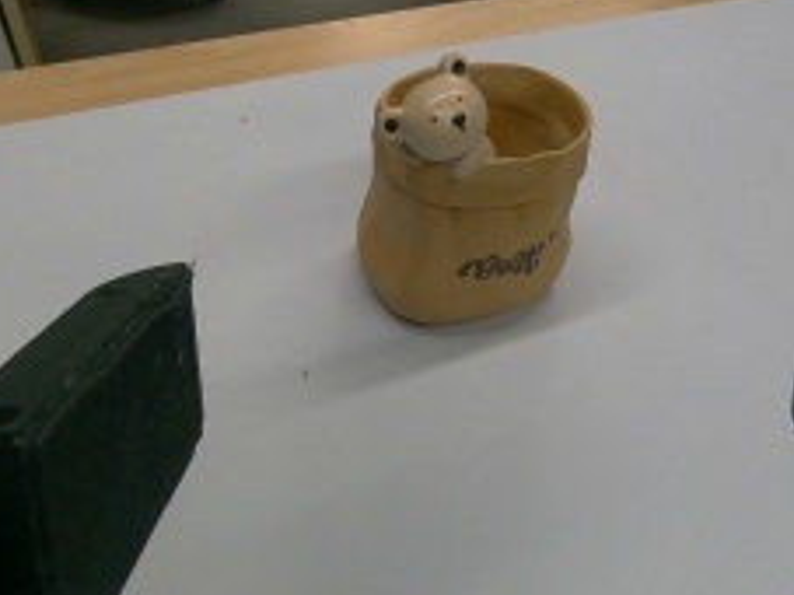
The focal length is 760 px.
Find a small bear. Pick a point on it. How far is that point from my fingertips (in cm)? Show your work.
Where the fingertips would meet: at (485, 308), depth ≈ 11.4 cm
Small bear: at (438, 120), depth ≈ 23.1 cm
Ahead = object depth - fingertip depth = 23.1 - 11.4 = 11.7 cm
Right of the fingertips ≈ -0.4 cm
Down from the fingertips ≈ -4.9 cm
Total distance = √(ahead² + right² + down²) = √(11.7² + (-0.4)² + (-4.9)²) = 12.7 cm
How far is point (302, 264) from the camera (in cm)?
31.9
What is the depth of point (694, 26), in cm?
51.3
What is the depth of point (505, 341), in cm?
29.4
